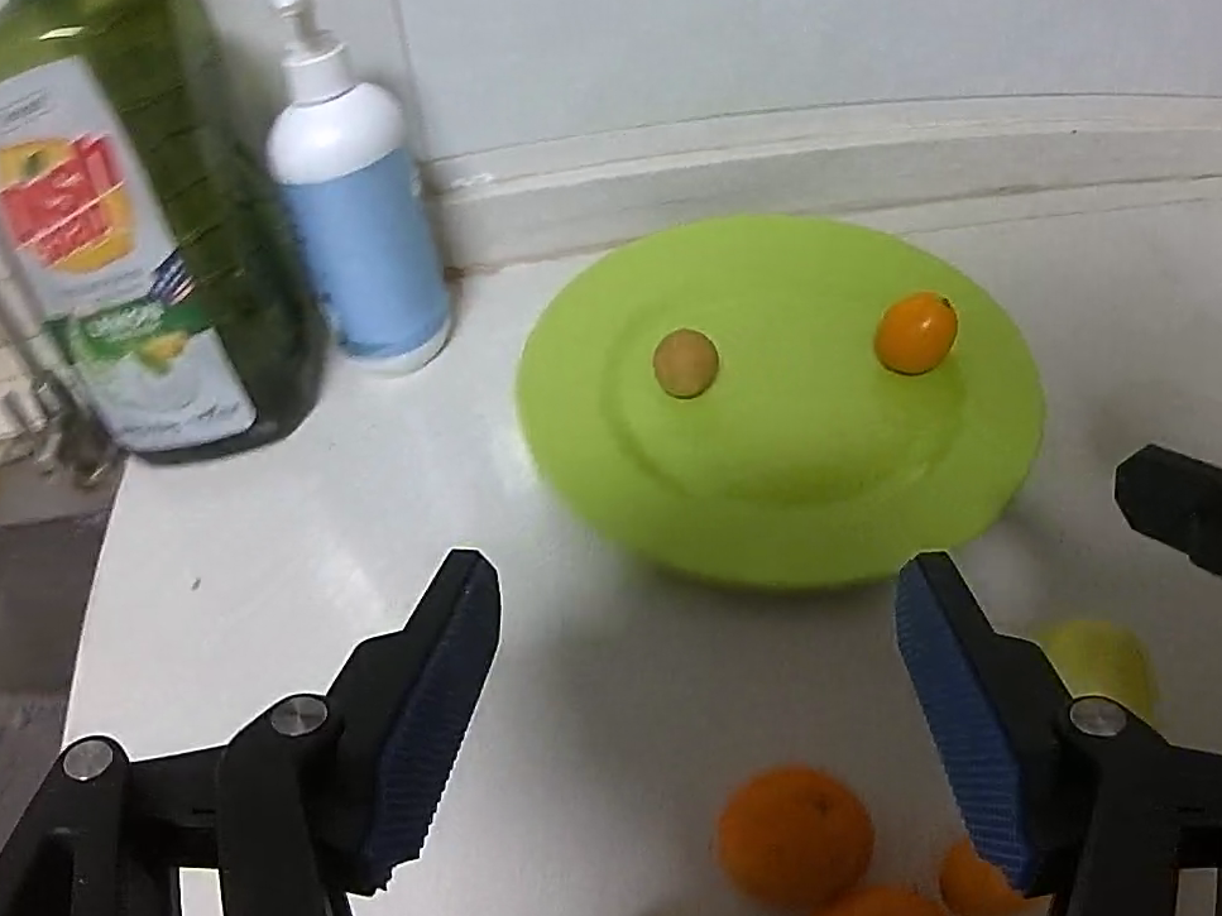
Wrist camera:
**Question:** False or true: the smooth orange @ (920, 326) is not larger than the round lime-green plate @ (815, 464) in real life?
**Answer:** True

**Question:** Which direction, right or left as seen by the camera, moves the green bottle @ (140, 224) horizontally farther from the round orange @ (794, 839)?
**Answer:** Left

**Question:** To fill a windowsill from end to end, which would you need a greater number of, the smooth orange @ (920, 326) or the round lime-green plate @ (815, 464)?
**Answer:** The smooth orange

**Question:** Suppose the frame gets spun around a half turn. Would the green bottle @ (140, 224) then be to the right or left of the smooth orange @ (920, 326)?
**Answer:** Right

